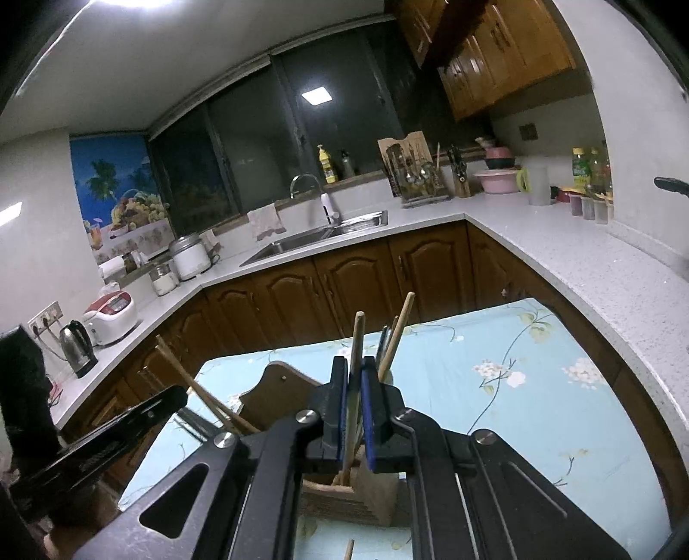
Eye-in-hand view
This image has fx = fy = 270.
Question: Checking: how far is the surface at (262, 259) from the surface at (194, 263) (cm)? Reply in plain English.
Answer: The vector from the surface at (262, 259) to the surface at (194, 263) has a length of 65.1 centimeters.

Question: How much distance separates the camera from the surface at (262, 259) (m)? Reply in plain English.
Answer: Looking through the camera, the surface at (262, 259) is about 1.350 meters away.

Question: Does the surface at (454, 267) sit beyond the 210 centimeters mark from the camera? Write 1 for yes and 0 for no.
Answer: 0

